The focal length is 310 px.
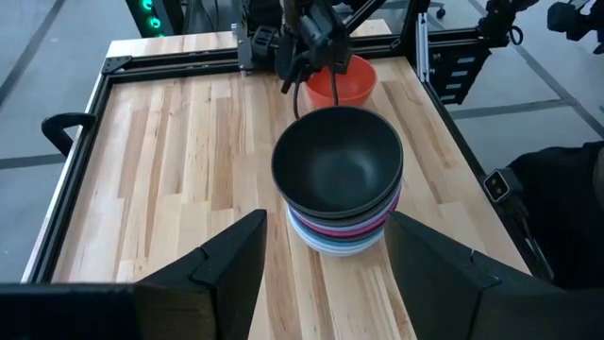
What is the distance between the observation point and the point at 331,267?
1.542 ft

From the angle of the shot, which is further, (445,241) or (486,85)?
(486,85)

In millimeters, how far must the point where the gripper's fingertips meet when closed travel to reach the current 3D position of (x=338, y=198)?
274

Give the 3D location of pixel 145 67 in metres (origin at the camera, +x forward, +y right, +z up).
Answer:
(0.740, -0.386, 0.256)

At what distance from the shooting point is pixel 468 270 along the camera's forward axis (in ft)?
0.22

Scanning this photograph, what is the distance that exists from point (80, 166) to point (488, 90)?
2.33 meters

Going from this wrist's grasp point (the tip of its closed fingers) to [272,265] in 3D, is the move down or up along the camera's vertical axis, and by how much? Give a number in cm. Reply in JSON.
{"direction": "down", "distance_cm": 12.5}

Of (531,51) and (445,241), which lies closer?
(445,241)

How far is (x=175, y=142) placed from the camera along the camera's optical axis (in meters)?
0.61

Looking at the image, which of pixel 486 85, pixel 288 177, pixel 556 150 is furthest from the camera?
pixel 486 85

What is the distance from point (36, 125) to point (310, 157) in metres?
2.16

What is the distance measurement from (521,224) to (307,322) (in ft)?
1.27

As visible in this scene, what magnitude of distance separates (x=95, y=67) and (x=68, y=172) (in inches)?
80.87

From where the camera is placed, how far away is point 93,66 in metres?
2.16

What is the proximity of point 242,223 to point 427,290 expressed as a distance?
2.17 inches

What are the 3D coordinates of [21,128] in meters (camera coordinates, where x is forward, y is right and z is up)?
(1.796, -1.679, 0.260)

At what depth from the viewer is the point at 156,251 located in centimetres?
48.2

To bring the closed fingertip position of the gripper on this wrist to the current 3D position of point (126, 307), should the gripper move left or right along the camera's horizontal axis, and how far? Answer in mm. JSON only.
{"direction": "left", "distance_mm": 30}

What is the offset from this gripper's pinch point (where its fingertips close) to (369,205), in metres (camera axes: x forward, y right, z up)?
(0.199, 0.056, -0.014)

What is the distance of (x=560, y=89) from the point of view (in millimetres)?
2092

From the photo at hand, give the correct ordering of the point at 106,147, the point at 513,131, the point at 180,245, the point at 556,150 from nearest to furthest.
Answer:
the point at 180,245 < the point at 106,147 < the point at 556,150 < the point at 513,131

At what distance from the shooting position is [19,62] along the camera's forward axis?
2.17 meters

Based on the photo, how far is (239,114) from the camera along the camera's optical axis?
662 millimetres

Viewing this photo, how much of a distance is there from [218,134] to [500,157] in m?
1.70

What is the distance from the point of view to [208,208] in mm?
528

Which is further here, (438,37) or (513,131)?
(513,131)

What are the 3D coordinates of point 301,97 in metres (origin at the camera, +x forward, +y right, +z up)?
(0.698, -0.006, 0.171)
